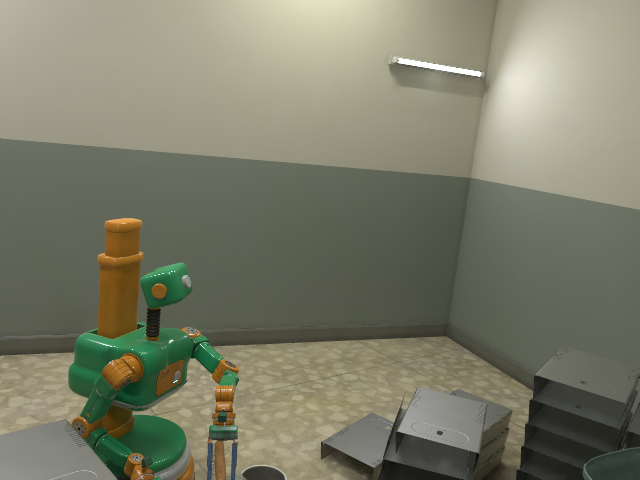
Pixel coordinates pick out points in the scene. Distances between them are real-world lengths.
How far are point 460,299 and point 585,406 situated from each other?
214.9 cm

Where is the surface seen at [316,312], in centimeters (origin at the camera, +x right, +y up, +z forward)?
(-2.2, -45.2, 366.4)

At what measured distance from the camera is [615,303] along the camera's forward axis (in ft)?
9.283

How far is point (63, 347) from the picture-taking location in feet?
10.236

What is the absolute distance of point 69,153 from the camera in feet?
9.664

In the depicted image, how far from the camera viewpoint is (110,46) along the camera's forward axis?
9.558 ft

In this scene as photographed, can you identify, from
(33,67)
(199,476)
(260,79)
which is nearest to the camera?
(199,476)

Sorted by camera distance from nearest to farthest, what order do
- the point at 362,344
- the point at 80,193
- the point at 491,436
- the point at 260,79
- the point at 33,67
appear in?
the point at 491,436
the point at 33,67
the point at 80,193
the point at 260,79
the point at 362,344

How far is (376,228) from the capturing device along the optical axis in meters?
3.699

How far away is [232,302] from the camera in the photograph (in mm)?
3441

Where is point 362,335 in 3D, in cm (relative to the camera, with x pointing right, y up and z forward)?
(27.5, -61.9, 381.1)

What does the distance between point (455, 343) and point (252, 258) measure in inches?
59.78

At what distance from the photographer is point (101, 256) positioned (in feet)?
6.162

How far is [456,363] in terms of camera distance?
358.7cm

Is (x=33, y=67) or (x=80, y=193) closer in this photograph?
(x=33, y=67)

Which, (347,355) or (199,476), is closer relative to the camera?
(199,476)

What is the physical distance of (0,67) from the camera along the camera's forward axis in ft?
9.046

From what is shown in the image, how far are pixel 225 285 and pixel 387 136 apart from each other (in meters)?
1.325

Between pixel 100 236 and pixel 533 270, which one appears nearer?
pixel 100 236

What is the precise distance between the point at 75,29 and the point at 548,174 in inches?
100.91

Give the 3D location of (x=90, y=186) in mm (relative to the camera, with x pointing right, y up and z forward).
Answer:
(-1176, 274, 3015)

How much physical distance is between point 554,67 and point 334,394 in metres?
2.130

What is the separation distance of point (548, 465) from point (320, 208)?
2002mm
